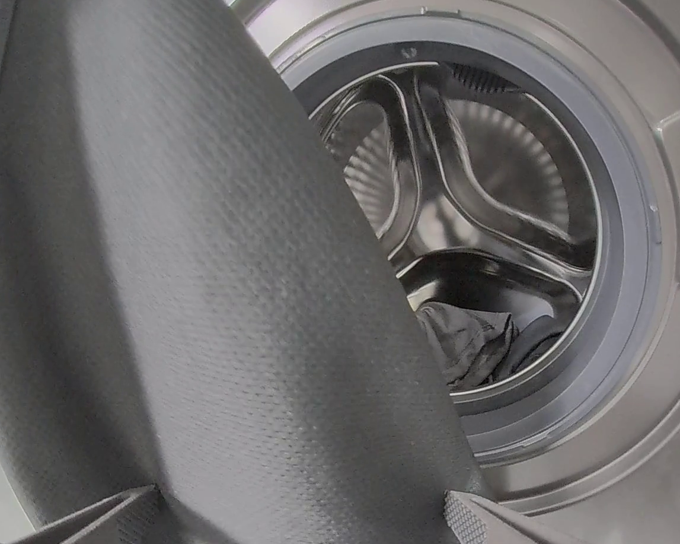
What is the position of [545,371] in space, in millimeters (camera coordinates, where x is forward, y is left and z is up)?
(230, -176, -75)

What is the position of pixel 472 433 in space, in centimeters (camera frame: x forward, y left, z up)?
(21.9, -11.1, -12.3)

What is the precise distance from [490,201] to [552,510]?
37.3cm

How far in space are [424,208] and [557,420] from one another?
1.104 ft

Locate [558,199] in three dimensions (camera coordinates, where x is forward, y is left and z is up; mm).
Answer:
(397, -304, 112)

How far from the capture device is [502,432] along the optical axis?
0.668 feet

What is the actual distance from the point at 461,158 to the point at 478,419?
342 mm

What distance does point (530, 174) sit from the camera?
15.99 inches

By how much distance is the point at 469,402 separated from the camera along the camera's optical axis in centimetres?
26.2

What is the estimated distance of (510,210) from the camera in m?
0.419

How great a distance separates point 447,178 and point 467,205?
0.153ft

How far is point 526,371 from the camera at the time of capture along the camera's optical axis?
9.69 inches

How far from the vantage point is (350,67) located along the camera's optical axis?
0.646ft

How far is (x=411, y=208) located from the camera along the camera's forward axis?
1.528 ft

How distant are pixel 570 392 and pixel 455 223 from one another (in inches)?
11.93

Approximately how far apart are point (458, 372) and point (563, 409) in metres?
0.137

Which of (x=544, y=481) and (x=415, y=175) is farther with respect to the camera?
(x=415, y=175)

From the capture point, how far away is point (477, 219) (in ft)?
1.413

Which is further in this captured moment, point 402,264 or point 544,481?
point 402,264

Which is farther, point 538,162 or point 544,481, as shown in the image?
point 538,162

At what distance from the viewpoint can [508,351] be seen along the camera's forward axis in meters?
0.320
